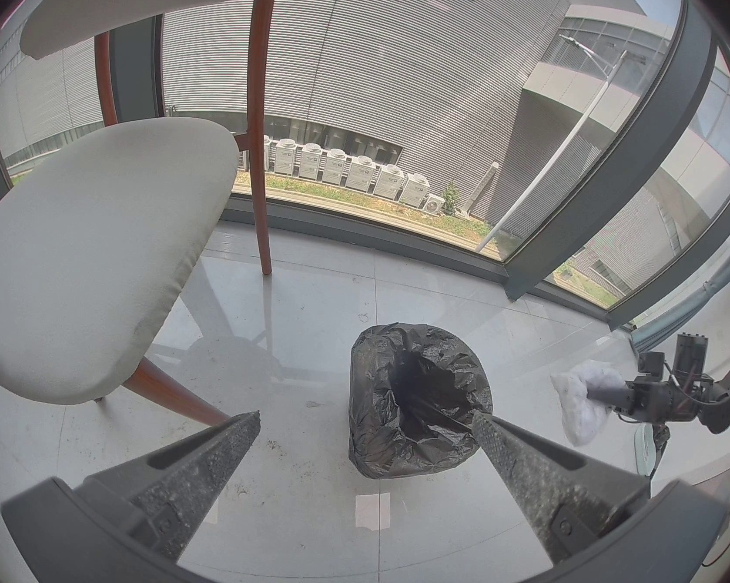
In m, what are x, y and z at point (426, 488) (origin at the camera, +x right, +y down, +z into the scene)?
(0.152, 0.466, 0.413)

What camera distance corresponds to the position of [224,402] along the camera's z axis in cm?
40.5

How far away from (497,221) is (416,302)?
492 millimetres

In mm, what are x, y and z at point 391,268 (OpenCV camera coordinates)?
(93, -81, 796)

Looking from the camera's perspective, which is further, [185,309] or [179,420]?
[185,309]

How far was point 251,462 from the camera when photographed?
13.85 inches

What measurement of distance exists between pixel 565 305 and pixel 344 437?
60.12 inches

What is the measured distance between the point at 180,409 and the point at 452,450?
352 mm

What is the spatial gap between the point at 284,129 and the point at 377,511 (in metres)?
1.005

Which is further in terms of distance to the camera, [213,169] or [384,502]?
[384,502]

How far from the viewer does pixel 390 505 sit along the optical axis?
372 millimetres

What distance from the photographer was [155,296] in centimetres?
10.3

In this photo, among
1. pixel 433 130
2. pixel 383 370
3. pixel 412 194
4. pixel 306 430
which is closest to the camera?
pixel 383 370

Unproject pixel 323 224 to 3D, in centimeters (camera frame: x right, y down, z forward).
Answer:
(-13.9, -22.6, 74.4)

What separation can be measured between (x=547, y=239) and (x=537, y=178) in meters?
0.255

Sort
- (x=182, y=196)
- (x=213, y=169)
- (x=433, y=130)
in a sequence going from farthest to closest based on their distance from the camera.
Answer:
(x=433, y=130) > (x=213, y=169) > (x=182, y=196)

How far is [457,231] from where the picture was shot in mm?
871

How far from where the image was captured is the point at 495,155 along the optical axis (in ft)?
2.013

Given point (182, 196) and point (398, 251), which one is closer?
point (182, 196)

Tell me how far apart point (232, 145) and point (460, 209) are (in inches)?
30.67

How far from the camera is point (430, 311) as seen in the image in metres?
0.739

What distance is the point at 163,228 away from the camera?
0.115 m

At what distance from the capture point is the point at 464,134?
0.571 m
